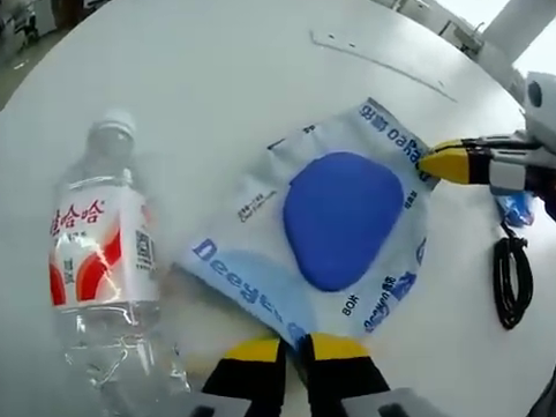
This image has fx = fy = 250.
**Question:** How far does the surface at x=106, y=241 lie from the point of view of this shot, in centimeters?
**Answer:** around 7.5 cm

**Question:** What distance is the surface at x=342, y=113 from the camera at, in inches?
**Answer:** around 7.6 in

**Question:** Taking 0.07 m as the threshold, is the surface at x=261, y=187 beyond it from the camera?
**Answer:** yep

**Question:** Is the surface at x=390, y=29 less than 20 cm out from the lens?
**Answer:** nope

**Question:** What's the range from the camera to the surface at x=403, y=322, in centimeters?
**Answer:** around 13.8 cm

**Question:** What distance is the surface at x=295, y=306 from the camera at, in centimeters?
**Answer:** around 11.9 cm

